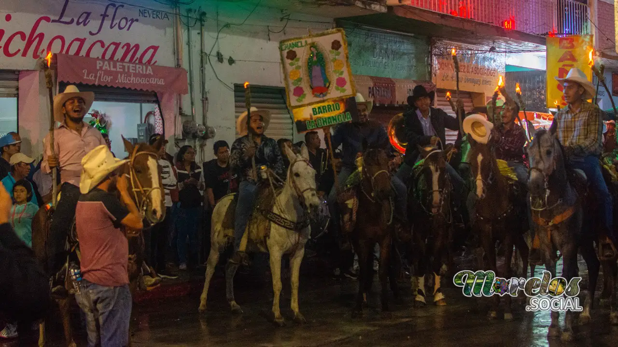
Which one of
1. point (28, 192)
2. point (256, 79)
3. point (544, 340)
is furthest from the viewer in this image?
point (256, 79)

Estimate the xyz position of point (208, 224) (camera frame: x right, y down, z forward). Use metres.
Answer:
(-1.89, 0.96, 14.40)

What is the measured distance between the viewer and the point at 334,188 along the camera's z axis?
1177 cm

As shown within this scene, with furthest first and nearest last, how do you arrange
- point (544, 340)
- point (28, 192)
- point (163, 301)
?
1. point (163, 301)
2. point (28, 192)
3. point (544, 340)

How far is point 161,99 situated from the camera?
15.7 meters

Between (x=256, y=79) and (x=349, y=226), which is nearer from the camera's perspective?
(x=349, y=226)

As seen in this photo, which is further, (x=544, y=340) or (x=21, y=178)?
(x=21, y=178)

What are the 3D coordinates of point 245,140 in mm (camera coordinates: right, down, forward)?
(-899, -458, 10703)

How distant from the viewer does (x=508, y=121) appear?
11.2m

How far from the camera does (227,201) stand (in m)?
11.2

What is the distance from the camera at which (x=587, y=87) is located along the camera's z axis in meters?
9.83

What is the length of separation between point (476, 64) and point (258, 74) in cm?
1091

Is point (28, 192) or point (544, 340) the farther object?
point (28, 192)

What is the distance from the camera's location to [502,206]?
9.92 metres

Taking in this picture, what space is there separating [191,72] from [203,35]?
870 mm

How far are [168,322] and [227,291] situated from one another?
1.11 meters

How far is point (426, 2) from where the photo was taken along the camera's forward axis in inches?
879

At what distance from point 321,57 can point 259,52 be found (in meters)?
6.77

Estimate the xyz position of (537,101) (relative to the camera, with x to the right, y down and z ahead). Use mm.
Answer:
(9017, -2853, 30109)

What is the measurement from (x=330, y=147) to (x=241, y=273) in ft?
13.5

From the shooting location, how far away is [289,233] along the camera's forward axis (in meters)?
9.98

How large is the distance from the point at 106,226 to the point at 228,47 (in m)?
11.1

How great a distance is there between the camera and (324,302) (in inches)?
457
